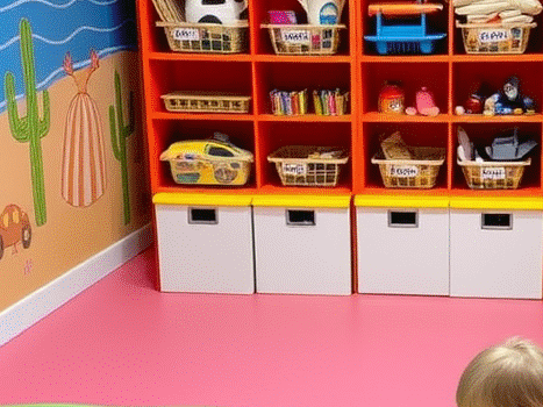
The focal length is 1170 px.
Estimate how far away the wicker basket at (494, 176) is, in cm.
615.6
